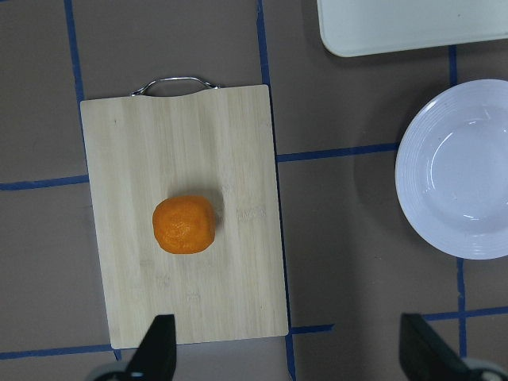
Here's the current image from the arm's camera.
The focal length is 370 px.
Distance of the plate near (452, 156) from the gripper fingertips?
roughly 409 mm
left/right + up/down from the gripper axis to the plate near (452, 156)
right by 238 mm and up by 67 mm
